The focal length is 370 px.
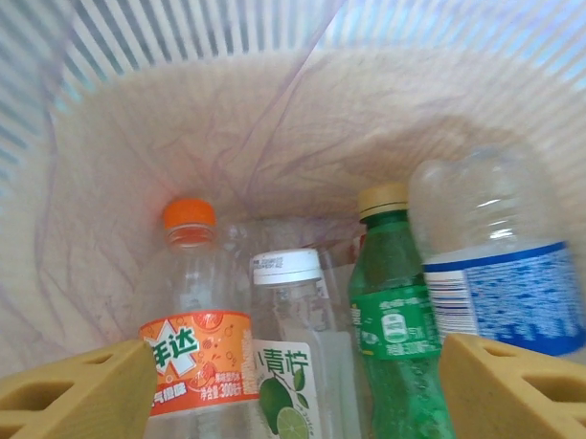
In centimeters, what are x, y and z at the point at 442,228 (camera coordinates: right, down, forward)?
(6.6, 0.4, 16.4)

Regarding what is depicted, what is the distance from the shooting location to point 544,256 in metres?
0.146

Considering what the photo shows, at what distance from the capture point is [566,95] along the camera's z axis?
0.136 metres

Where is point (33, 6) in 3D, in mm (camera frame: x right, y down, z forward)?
(-66, -54, 93)

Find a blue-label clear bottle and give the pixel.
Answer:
(496, 267)

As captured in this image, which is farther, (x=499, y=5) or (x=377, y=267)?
(x=377, y=267)

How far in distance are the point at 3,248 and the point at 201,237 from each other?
0.320ft

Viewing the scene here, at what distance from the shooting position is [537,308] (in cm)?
14.3

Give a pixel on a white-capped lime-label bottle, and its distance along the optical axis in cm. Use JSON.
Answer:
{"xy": [290, 372], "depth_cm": 20.3}

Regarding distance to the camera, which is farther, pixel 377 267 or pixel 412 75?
pixel 377 267

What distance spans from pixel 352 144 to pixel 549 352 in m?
0.127

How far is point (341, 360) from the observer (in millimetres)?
211

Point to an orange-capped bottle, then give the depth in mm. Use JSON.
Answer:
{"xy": [190, 343], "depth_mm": 173}

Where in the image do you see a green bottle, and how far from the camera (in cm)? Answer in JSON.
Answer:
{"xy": [400, 353], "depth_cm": 18.6}

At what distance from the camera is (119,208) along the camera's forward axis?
0.177 metres

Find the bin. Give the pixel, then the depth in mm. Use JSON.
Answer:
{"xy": [180, 47], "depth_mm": 121}

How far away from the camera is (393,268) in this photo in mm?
197

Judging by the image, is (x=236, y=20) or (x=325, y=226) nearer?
(x=236, y=20)

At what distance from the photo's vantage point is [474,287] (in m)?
0.152

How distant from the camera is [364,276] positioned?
0.679ft

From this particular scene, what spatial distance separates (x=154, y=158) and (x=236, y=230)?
10.3 cm

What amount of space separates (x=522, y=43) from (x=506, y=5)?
0.060ft
